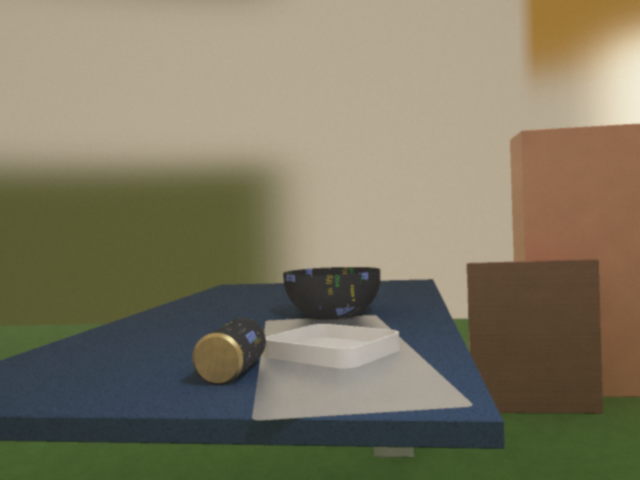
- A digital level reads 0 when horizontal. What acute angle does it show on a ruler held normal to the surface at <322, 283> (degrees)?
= 4
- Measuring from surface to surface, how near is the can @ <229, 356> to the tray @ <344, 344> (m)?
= 0.024
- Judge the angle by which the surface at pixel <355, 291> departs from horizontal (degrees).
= 74
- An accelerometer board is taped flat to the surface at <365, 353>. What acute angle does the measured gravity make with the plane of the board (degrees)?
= 0
